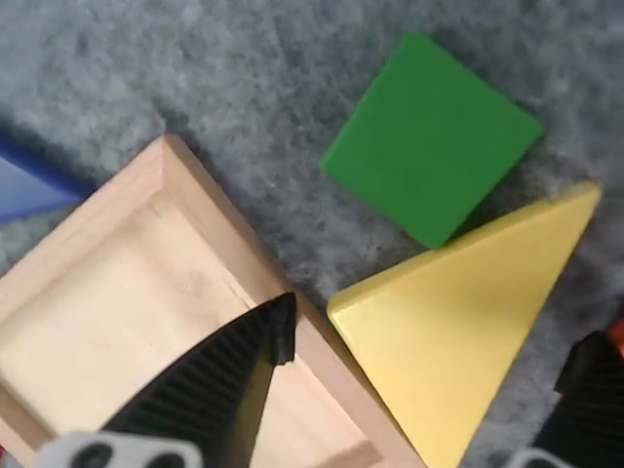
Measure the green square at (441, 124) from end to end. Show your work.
Physical size ~ 3.6 cm
Edge pixels: (377, 208), (478, 78)
Apparent size = sqrt((478 - 377)**2 + (208 - 78)**2) = 165 px
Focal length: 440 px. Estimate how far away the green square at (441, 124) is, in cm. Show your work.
Depth = focal length * physical size / apparent size = 440 * 3.6 / 165 = 9.6 cm
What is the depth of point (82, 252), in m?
0.132
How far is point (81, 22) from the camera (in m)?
0.108
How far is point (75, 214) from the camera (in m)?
0.126
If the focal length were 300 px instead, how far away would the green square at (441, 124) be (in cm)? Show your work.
Depth = focal length * physical size / apparent size = 300 * 3.6 / 165 = 6.5 cm
